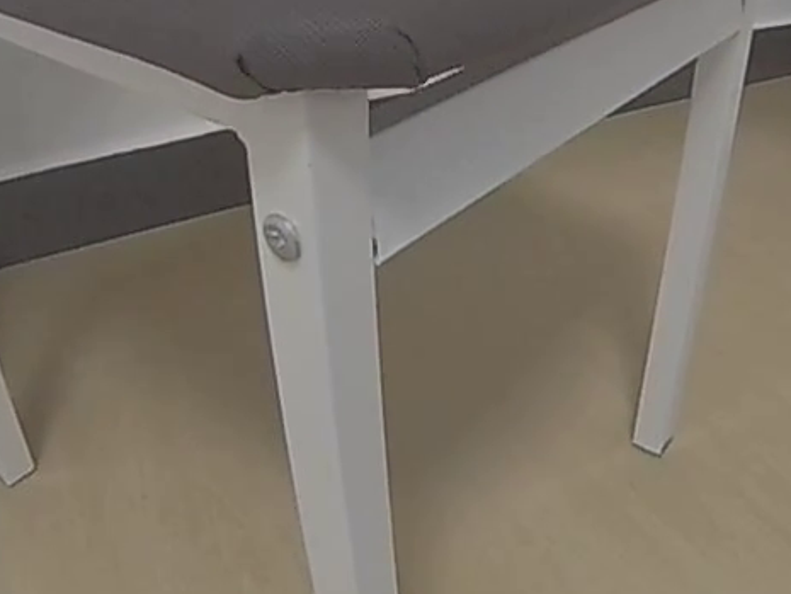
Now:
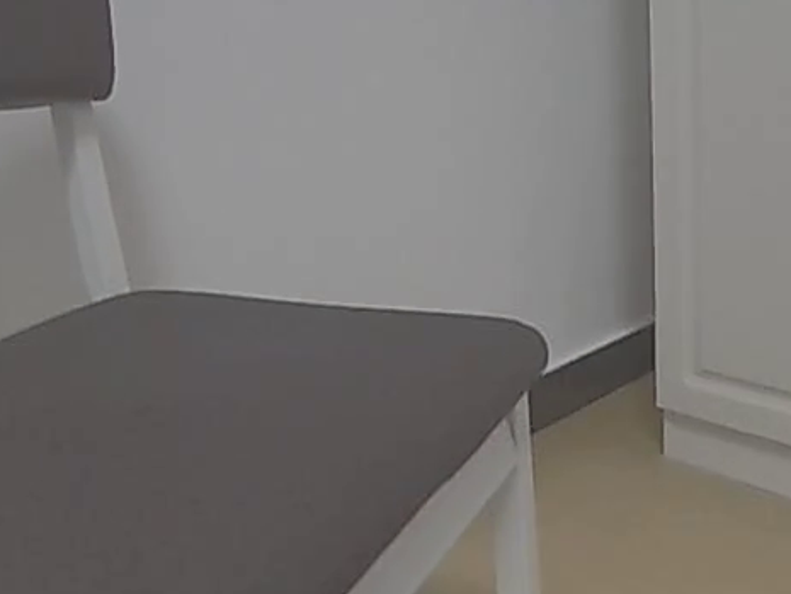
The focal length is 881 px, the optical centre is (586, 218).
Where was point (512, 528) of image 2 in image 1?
[705, 119]
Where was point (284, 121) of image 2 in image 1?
out of view
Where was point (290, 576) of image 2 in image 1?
out of view
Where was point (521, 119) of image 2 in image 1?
out of view
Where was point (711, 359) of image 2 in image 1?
out of view
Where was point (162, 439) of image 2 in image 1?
out of view
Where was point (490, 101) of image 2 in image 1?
out of view
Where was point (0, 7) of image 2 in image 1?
out of view
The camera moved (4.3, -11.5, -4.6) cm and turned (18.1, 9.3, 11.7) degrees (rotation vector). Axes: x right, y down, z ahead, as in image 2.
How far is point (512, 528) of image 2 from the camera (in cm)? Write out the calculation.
In image 1: (705, 119)
Lens distortion: too large to triangulate
Depth ≈ 58.4 cm
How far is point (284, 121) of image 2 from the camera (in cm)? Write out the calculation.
In image 1: out of view, so can't triangulate
Depth ≈ 97.1 cm
